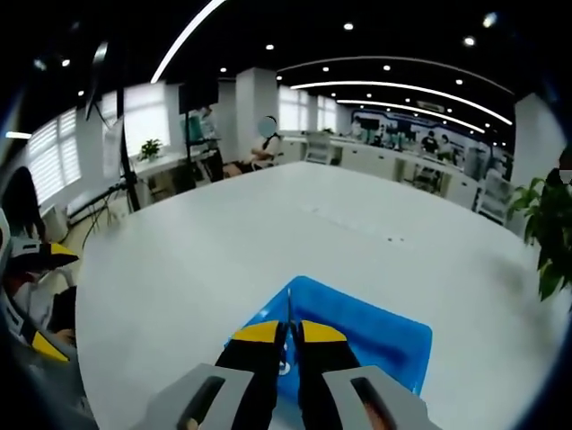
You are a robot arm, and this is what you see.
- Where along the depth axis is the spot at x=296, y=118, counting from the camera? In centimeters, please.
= 522.9
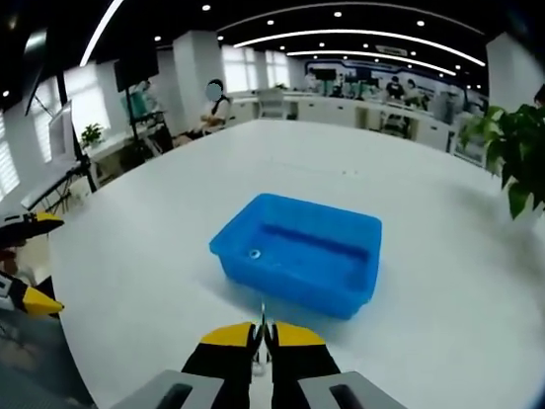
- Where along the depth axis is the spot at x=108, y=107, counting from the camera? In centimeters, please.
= 284.9
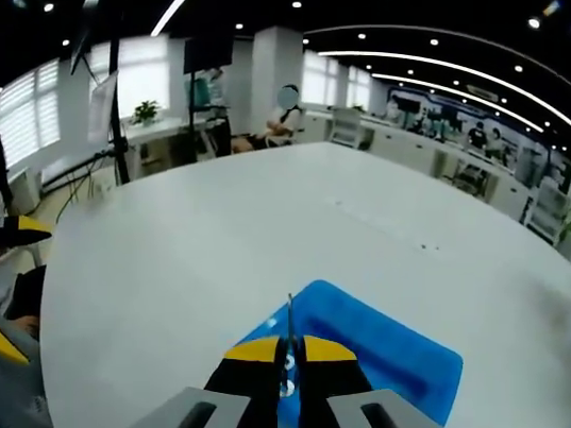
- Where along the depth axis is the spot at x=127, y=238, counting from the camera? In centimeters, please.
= 32.6
